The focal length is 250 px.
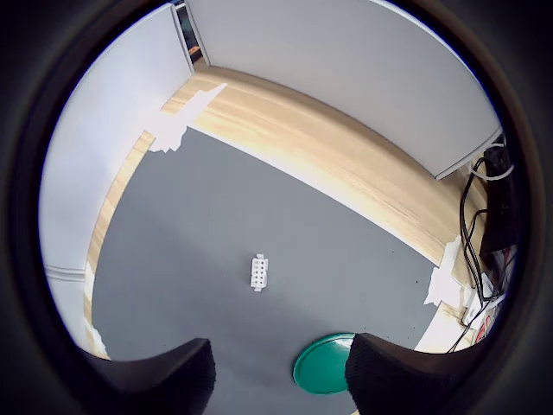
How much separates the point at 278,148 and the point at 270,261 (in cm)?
10.8

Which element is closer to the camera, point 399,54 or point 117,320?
point 399,54

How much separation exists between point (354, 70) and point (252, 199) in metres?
0.16

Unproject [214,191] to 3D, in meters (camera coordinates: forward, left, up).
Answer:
(0.227, 0.061, 0.022)

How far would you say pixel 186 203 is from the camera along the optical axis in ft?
0.74

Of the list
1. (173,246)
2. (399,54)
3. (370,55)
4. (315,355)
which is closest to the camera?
(399,54)

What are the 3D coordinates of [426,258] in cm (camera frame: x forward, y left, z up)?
(20.8, -15.7, -4.7)

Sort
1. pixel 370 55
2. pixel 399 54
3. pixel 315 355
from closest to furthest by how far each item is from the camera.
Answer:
pixel 399 54 → pixel 370 55 → pixel 315 355

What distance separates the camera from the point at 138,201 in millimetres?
227

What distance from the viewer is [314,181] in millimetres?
227

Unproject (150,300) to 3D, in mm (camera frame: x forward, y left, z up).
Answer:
(204, 135, -91)

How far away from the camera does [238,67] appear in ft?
0.82

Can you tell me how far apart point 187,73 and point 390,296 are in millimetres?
366

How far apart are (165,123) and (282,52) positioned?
16.4 centimetres

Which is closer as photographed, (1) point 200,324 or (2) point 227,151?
(1) point 200,324

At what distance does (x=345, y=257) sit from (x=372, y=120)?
5.67 inches

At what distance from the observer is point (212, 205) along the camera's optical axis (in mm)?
224

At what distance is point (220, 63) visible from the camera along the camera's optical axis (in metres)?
0.25

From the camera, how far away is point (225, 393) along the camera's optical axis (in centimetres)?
18.0

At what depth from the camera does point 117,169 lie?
0.766 feet

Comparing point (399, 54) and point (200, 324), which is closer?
point (399, 54)

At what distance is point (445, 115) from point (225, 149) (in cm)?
22.4

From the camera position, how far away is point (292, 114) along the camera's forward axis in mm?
244
